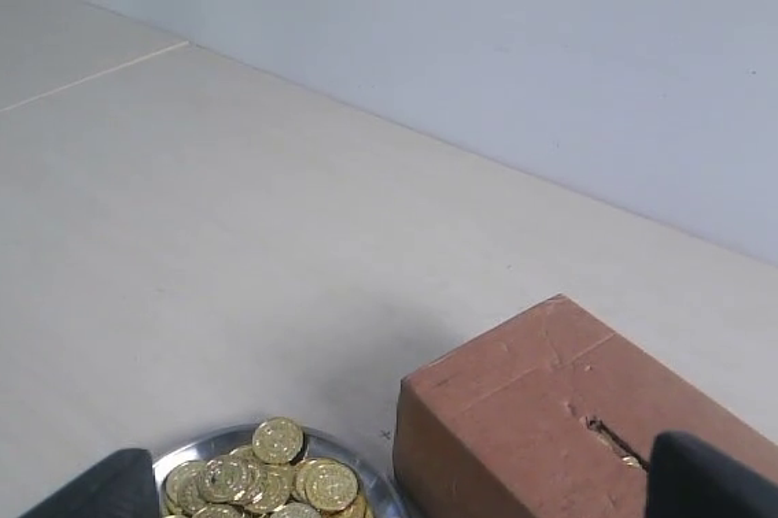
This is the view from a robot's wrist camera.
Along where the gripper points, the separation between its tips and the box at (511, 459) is 19.3 cm.
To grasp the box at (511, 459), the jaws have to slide right.
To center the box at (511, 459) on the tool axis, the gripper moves 6.2 cm right and 12.2 cm down.
